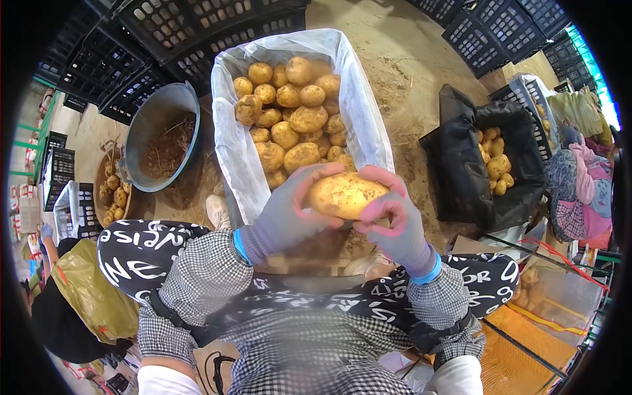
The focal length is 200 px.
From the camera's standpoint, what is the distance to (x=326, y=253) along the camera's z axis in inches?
26.61

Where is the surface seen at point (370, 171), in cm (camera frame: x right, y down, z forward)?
(6.6, -4.0, 26.0)

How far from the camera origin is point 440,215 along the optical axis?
0.691m

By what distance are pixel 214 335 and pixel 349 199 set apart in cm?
30.0

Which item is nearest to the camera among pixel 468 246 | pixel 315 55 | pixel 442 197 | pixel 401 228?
pixel 401 228

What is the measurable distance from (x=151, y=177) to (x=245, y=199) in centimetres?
52.1

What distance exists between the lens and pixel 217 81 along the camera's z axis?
388 millimetres

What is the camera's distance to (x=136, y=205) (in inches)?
26.05

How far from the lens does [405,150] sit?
687 millimetres

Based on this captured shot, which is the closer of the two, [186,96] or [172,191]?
[186,96]

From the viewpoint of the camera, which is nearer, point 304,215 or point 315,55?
point 304,215

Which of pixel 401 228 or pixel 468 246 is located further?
pixel 468 246

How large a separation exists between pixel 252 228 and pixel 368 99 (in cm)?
36.4

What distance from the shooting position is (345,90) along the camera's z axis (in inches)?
16.79

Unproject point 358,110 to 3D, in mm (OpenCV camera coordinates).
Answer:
(85, -200, 410)

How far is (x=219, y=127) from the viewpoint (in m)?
0.376

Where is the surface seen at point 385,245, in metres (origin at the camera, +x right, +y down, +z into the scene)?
(0.084, 0.056, 0.248)

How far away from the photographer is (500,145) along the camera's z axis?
60.6 cm

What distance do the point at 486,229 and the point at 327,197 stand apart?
527 mm

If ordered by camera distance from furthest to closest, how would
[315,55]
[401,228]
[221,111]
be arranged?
1. [315,55]
2. [221,111]
3. [401,228]

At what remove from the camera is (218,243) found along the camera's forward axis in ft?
0.776

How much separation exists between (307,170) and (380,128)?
24.2 centimetres

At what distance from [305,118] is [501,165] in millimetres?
757
